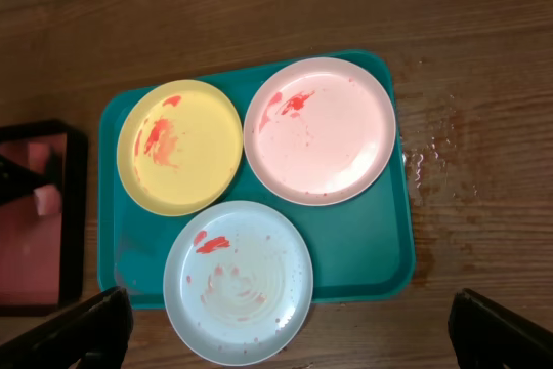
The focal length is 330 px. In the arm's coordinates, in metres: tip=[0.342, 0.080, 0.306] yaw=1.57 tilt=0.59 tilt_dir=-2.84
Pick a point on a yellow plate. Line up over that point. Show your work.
Yellow plate: at (179, 148)
Where the gripper would land: (340, 247)
Gap right in the image ~ -0.218 m
Gap up in the image ~ 0.131 m
Image right, in the arm's axes = (cos(yaw), sin(yaw)) = (cos(1.57), sin(1.57)) = (0.001, 1.000)
Image up, in the arm's axes = (-sin(yaw), cos(yaw)) = (-1.000, 0.001)
Move = gap right * image right + gap up * image up = -0.218 * (0.001, 1.000) + 0.131 * (-1.000, 0.001) = (-0.131, -0.218) m
Goal = tip + move = (0.342, 0.080) + (-0.131, -0.218) = (0.211, -0.138) m
Length of the move = sqrt((-0.131)**2 + (-0.218)**2) = 0.254 m
Already lined up (within 0.02 m)? 0.254 >= 0.02, so no
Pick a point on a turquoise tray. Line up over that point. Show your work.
Turquoise tray: at (356, 232)
Where the gripper would land: (340, 247)
Gap right in the image ~ 0.019 m
Gap up in the image ~ 0.019 m
Image right, in the arm's axes = (cos(yaw), sin(yaw)) = (cos(1.57), sin(1.57)) = (0.001, 1.000)
Image up, in the arm's axes = (-sin(yaw), cos(yaw)) = (-1.000, 0.001)
Move = gap right * image right + gap up * image up = 0.019 * (0.001, 1.000) + 0.019 * (-1.000, 0.001) = (-0.019, 0.019) m
Goal = tip + move = (0.342, 0.080) + (-0.019, 0.019) = (0.323, 0.099) m
Length of the move = sqrt((-0.019)**2 + 0.019**2) = 0.027 m
Already lined up (within 0.02 m)? 0.027 >= 0.02, so no
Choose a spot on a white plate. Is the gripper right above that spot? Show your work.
White plate: at (238, 276)
Where the gripper would land: (340, 247)
Gap right in the image ~ -0.124 m
Gap up in the image ~ -0.036 m
Image right, in the arm's axes = (cos(yaw), sin(yaw)) = (cos(1.57), sin(1.57)) = (0.001, 1.000)
Image up, in the arm's axes = (-sin(yaw), cos(yaw)) = (-1.000, 0.001)
Move = gap right * image right + gap up * image up = -0.124 * (0.001, 1.000) + (-0.036) * (-1.000, 0.001) = (0.036, -0.124) m
Goal = tip + move = (0.342, 0.080) + (0.036, -0.124) = (0.378, -0.044) m
Length of the move = sqrt(0.036**2 + (-0.124)**2) = 0.129 m
Lined up (within 0.02 m)? 0.129 >= 0.02, so no
